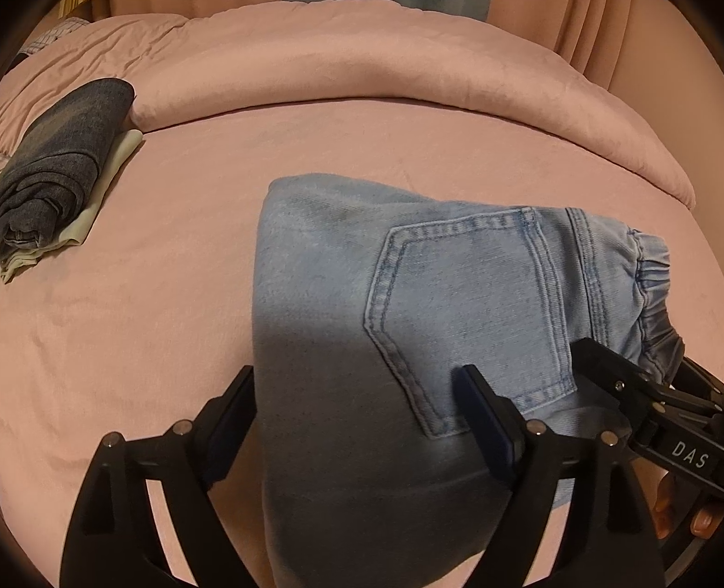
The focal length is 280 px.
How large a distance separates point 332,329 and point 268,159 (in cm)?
16.6

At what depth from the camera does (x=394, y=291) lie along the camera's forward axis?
0.116 m

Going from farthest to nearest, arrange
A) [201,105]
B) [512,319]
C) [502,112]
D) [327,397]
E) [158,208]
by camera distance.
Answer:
[502,112]
[201,105]
[158,208]
[512,319]
[327,397]

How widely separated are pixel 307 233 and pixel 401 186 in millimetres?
98

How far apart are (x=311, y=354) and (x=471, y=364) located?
0.201 ft

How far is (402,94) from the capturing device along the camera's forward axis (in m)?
0.260

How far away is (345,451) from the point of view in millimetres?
84

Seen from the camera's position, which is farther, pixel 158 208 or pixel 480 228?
pixel 158 208

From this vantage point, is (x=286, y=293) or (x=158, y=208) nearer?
(x=286, y=293)

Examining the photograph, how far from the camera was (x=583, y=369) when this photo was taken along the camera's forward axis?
0.346ft

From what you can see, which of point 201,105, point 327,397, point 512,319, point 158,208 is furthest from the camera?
point 201,105

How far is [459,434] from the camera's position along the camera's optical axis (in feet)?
0.308

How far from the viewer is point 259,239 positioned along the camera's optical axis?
0.117 metres

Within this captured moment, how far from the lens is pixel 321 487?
0.076 m

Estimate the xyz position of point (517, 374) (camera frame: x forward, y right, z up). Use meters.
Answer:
(0.110, 0.069, -0.036)

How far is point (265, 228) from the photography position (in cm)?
11.8

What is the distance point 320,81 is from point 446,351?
28.8cm

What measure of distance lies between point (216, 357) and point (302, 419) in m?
0.063

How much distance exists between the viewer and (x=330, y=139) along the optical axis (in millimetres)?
216

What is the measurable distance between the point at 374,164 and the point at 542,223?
0.428 feet

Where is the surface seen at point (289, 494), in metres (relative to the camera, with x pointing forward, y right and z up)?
(0.073, -0.023, -0.065)

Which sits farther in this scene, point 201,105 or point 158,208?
point 201,105

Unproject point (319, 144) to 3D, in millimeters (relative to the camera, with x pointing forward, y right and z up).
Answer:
(211, -35, 124)
